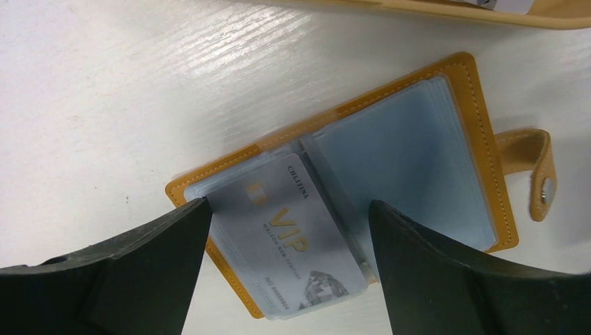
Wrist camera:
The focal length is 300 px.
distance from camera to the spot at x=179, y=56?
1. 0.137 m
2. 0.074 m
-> 1
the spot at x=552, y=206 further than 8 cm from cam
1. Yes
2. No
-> 1
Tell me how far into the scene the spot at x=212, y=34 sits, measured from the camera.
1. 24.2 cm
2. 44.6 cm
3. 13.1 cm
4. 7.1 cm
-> 3
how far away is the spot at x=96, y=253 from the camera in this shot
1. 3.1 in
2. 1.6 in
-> 1
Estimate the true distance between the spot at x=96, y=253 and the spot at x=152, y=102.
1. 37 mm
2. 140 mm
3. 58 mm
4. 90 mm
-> 4
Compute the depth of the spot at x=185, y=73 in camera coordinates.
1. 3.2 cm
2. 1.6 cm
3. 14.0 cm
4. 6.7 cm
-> 3
